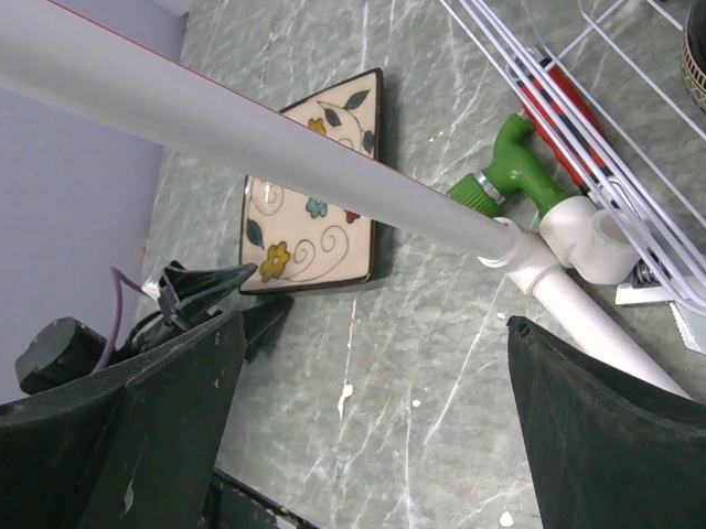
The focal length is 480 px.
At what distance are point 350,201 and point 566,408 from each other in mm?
130

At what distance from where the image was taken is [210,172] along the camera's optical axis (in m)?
0.704

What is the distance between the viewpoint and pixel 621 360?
259 mm

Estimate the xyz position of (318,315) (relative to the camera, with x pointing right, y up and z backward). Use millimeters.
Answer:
(-34, -52, -491)

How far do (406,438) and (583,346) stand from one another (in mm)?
173

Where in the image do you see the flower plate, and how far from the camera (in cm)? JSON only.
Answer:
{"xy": [313, 244], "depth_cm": 50.1}

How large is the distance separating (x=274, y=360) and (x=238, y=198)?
8.90 inches

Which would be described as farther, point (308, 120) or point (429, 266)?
point (308, 120)

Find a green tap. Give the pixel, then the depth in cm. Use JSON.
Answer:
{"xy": [512, 165], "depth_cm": 33.1}

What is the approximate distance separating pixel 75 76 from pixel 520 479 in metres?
0.330

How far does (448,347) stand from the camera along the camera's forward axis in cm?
37.5

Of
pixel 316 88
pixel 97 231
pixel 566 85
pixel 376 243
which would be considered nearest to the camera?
pixel 566 85

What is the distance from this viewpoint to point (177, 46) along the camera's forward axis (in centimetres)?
92.2

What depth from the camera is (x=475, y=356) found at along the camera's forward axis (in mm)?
357

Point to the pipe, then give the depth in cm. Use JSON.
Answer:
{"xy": [247, 144], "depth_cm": 16.1}

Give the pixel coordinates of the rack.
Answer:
(687, 231)

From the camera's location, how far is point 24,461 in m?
0.065

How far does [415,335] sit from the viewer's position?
1.315 feet

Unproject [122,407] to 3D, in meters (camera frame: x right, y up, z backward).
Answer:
(-0.040, -0.025, -0.087)

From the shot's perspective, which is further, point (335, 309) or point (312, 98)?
point (312, 98)

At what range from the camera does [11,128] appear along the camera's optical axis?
0.750 m
